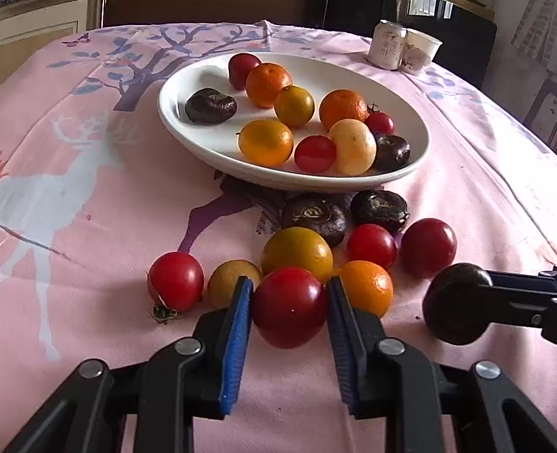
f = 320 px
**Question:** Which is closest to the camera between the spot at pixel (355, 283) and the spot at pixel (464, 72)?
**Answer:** The spot at pixel (355, 283).

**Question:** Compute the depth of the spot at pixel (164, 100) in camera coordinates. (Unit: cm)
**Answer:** 25.0 cm.

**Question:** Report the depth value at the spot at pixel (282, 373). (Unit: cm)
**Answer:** 14.3 cm.

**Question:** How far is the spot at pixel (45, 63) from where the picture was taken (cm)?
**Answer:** 36.7 cm.

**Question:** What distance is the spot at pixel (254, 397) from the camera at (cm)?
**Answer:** 13.3 cm.

